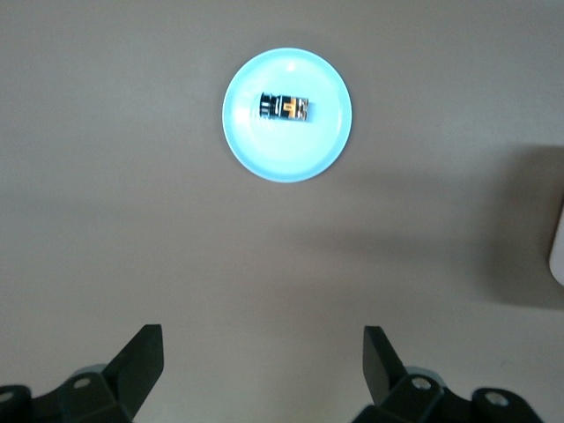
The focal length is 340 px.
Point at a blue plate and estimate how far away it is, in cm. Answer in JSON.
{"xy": [291, 158], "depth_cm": 51.2}
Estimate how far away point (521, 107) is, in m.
0.49
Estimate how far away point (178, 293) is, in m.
0.57
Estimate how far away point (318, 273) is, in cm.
55.6
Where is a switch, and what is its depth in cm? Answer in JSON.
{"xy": [284, 106], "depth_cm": 46.8}
